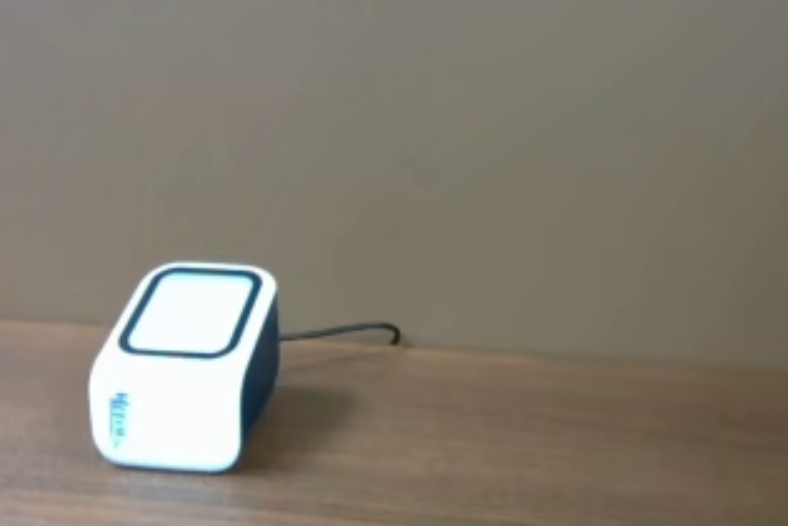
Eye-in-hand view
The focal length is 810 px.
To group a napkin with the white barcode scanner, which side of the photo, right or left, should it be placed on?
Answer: left
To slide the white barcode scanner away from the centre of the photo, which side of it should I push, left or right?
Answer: right
